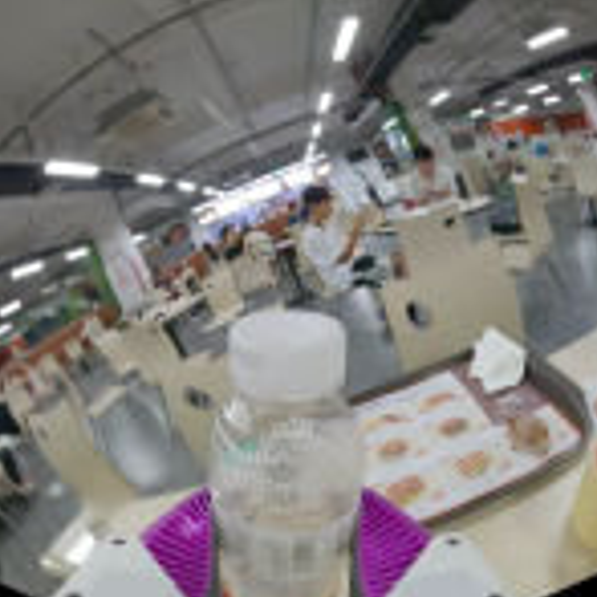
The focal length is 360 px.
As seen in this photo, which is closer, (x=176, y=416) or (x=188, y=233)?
(x=176, y=416)

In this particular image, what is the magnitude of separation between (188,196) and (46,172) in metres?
4.596

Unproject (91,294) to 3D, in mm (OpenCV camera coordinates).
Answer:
(-4653, -246, 7065)

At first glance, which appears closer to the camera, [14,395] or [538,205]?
[538,205]

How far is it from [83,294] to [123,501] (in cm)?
740.6

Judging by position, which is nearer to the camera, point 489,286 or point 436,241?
point 489,286

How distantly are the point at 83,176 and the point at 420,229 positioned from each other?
187.37 inches

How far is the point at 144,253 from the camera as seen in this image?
7.531 m

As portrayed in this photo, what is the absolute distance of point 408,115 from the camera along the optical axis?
6.223m

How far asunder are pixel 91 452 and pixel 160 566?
1156 millimetres

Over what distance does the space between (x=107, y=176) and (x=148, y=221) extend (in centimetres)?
289.6

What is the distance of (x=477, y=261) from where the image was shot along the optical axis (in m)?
0.736

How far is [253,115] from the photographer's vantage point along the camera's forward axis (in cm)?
650.9

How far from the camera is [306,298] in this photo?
4807 mm

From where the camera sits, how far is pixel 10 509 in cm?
208.9

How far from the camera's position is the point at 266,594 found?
94 mm

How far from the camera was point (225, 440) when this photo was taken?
97 millimetres

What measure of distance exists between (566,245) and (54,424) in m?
4.369

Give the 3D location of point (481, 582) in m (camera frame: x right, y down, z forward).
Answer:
(0.047, 0.067, 0.057)

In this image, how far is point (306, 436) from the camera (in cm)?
9.2

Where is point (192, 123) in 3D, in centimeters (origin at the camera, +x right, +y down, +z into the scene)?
(-185.9, -325.6, 570.8)

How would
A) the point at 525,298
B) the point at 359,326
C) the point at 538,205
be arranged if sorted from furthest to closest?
the point at 359,326, the point at 525,298, the point at 538,205

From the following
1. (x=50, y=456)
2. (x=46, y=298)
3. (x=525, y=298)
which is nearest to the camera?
(x=50, y=456)
